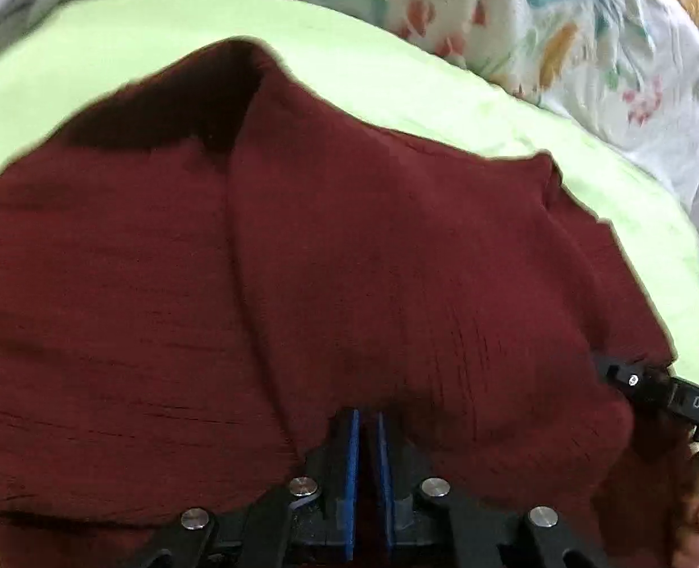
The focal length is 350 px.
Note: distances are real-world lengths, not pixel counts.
As the crow flies, the spot at (358,38) to the spot at (286,275) is 292 mm.
The real-world distance between the spot at (666,351) and the spot at (450,269) is approximately 232 mm.
From the camera's viewpoint, the closer of the spot at (258,145) and the spot at (424,326) is the spot at (424,326).
Of the spot at (486,165) and the spot at (286,275), the camera is farther from the spot at (486,165).
